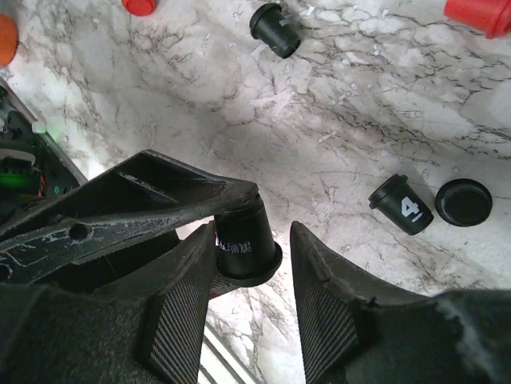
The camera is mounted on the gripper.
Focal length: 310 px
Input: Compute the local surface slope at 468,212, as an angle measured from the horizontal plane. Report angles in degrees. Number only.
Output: 3
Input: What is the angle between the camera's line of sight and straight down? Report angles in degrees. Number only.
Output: 26
